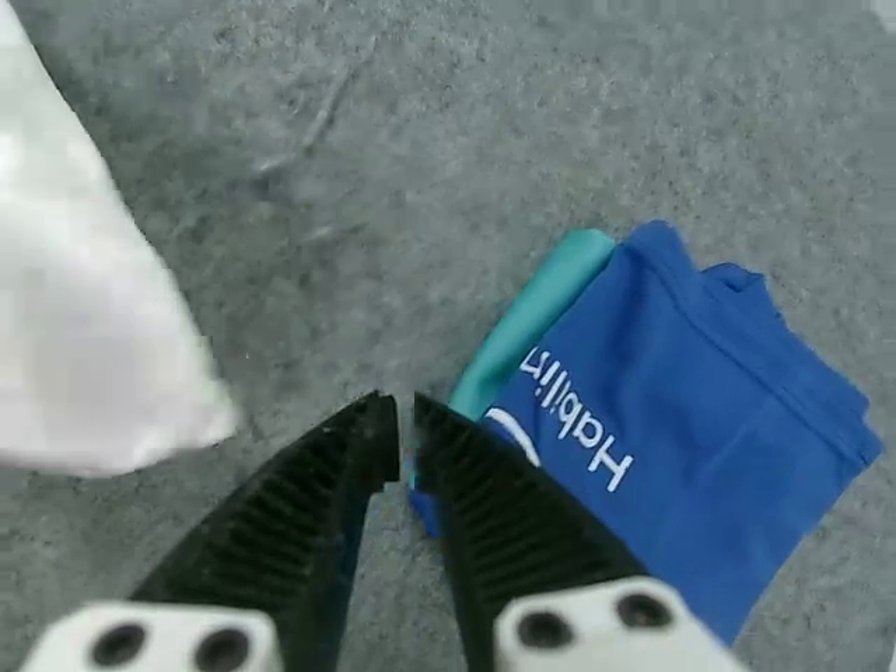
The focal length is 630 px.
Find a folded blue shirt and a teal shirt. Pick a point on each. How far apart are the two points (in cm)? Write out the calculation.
Folded blue shirt: at (671, 420), depth: about 29.2 cm
Teal shirt: at (539, 328), depth: about 27.9 cm
Difference in the image plane: about 7.5 cm
Depth difference = 29.2 - 27.9 = 1.3 cm
Straight-line distance = sqrt(difference in the image plane^2 + depth difference^2) = sqrt(7.5^2 + 1.3^2) = 7.6 cm
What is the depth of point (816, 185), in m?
0.39
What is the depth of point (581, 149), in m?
0.31
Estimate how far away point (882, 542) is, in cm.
42.8
